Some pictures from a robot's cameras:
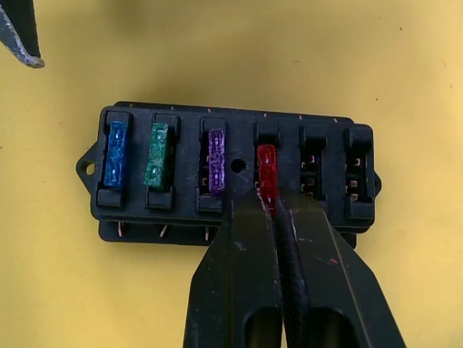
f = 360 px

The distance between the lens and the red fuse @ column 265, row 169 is 10.7 centimeters.
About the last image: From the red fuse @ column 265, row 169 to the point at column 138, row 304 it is 6.4 centimeters.
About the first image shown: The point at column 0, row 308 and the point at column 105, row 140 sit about 6.8 centimeters from each other.
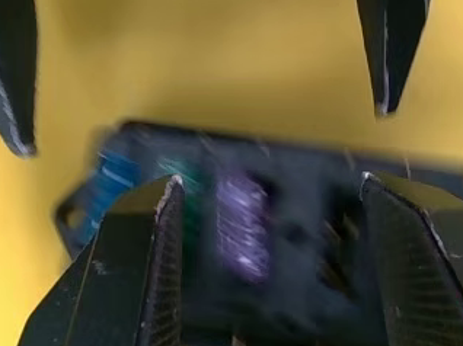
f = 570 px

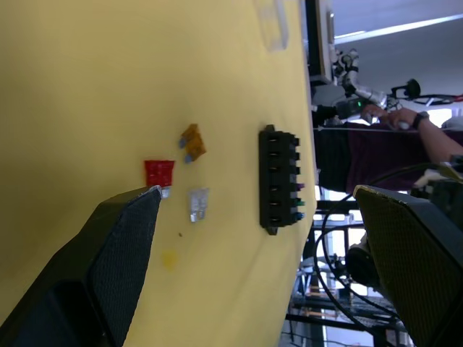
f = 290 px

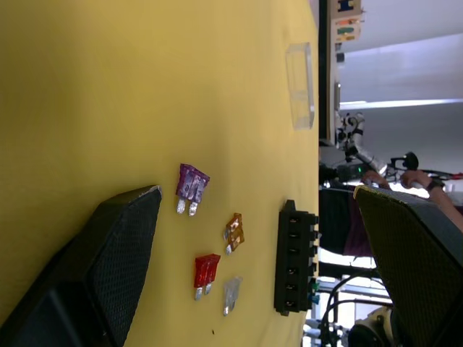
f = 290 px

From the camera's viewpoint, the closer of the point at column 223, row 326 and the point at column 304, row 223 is the point at column 223, row 326.
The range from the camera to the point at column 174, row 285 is 11.1 centimeters.
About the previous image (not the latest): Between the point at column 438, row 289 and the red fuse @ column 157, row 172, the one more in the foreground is the point at column 438, row 289.
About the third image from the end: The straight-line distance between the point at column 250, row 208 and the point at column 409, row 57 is 4.5 centimeters.
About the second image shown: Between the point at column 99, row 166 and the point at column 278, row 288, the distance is 4.7 centimeters.
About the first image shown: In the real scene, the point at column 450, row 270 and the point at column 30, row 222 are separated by 15.6 centimeters, point to point.
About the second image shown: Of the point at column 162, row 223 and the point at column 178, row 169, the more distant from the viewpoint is the point at column 178, row 169.
